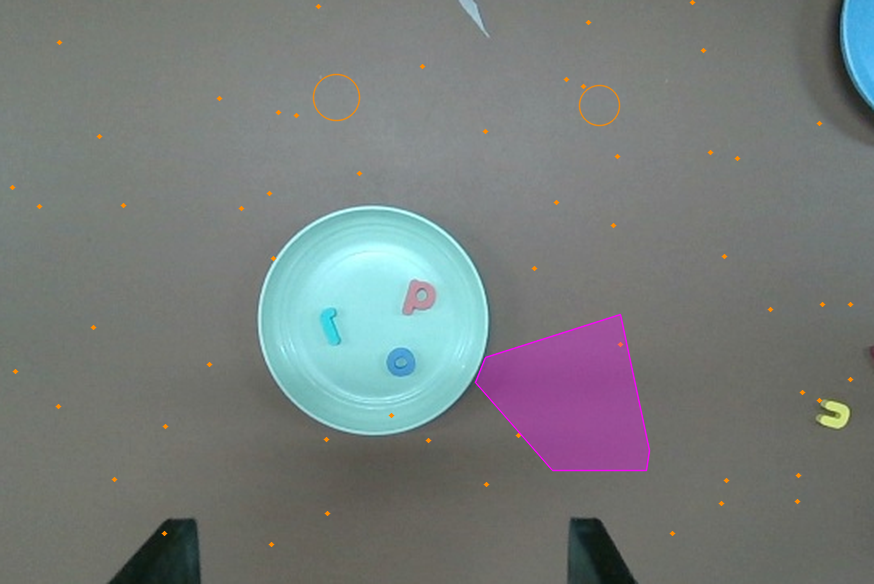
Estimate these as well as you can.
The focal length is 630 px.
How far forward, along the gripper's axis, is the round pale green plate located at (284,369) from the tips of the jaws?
Something like 0.378 meters.
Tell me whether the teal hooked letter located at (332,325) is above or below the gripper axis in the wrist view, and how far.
It's 0.001 meters up.
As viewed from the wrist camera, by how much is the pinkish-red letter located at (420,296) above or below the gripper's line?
Nudge it 0.026 meters up.
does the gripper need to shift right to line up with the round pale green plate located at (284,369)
nope
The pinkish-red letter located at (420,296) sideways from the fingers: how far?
My estimate is 0.006 meters to the right.
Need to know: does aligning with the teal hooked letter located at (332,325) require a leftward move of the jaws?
yep
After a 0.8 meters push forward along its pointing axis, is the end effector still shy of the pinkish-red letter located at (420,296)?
nope
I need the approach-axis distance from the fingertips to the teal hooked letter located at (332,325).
Approximately 0.389 meters.
